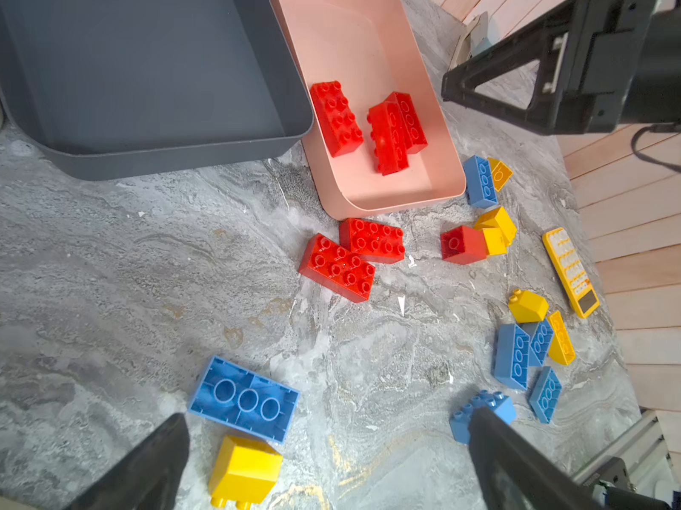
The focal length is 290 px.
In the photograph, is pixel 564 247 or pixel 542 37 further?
pixel 564 247

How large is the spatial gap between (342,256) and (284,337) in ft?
0.256

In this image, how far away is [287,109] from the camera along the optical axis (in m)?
0.263

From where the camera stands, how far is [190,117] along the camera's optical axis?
0.227 m

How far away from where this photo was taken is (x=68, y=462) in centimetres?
14.3

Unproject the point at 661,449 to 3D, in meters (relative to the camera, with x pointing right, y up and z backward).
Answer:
(0.587, -0.334, -0.537)

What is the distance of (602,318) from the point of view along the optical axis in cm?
55.5

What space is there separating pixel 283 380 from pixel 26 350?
0.490 ft

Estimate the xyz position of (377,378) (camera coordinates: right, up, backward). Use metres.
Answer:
(0.033, -0.105, -0.259)

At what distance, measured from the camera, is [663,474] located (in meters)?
0.518

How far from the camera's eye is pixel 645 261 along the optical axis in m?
0.596

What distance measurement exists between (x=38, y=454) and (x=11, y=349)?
5.3 cm

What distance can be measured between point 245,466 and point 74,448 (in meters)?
0.092

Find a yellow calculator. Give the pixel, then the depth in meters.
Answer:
[572,279], 0.491 meters

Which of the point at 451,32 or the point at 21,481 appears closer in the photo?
the point at 21,481

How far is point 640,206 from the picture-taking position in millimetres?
606

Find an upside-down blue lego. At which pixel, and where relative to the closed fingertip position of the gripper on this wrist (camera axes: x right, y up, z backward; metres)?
(244,400), offset (-0.057, -0.034, -0.086)

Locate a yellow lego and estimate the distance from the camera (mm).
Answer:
(244,470), 160 mm

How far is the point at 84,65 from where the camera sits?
19.6 centimetres

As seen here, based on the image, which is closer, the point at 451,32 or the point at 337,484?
the point at 337,484
